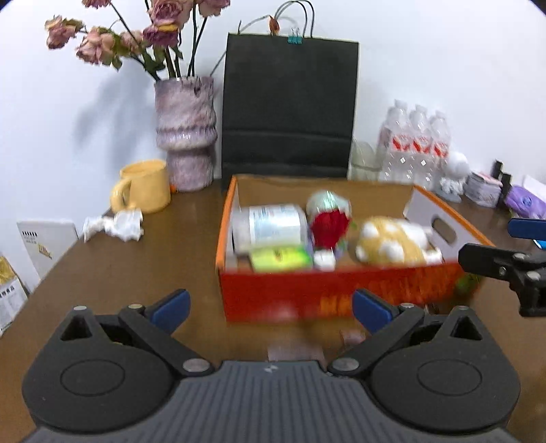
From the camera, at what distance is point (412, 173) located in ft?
1.895

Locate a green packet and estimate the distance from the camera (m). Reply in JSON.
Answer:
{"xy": [282, 257], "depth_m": 0.292}

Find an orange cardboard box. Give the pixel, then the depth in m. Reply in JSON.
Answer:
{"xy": [328, 296], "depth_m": 0.219}

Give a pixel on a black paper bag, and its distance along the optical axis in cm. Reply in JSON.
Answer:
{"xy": [288, 109], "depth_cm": 44.4}

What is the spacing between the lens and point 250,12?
422 millimetres

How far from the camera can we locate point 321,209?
35.7 centimetres

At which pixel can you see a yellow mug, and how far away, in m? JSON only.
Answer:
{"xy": [145, 187], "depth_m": 0.412}

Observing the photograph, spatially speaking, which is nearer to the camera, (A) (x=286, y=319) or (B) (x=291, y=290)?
(B) (x=291, y=290)

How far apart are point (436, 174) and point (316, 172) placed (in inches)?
14.32

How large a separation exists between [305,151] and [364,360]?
0.462 m

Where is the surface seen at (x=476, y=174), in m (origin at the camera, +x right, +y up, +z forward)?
(0.612, 0.162, 0.571)

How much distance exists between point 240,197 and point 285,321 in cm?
23.1

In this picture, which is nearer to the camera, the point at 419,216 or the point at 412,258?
the point at 412,258

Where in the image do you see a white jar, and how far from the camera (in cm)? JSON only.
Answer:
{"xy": [270, 227], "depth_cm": 28.3}

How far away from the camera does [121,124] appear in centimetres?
55.1

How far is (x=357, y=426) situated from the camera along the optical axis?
37 millimetres

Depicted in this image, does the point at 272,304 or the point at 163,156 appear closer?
the point at 272,304

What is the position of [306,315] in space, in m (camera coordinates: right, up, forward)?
(0.033, -0.083, 0.232)

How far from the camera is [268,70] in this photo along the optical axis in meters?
0.409

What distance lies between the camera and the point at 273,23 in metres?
0.388

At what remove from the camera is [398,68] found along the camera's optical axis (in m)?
0.479

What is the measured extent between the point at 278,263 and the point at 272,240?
28mm
